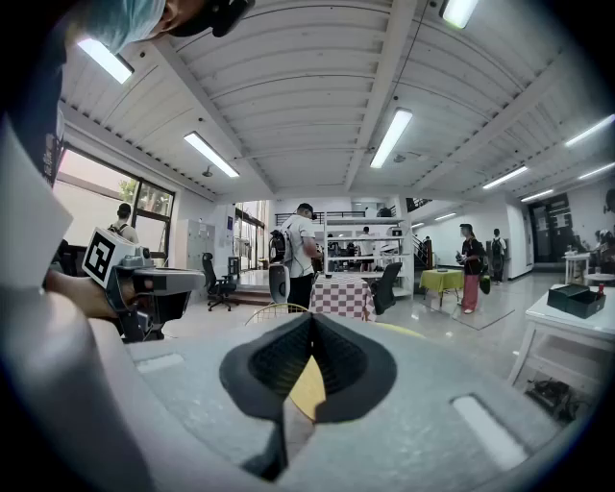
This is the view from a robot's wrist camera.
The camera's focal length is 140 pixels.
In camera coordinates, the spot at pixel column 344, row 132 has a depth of 1.92 meters.
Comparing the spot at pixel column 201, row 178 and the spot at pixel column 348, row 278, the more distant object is the spot at pixel column 201, row 178.
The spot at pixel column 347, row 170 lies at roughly 3.04 meters from the camera.
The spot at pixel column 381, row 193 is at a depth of 3.61 meters.
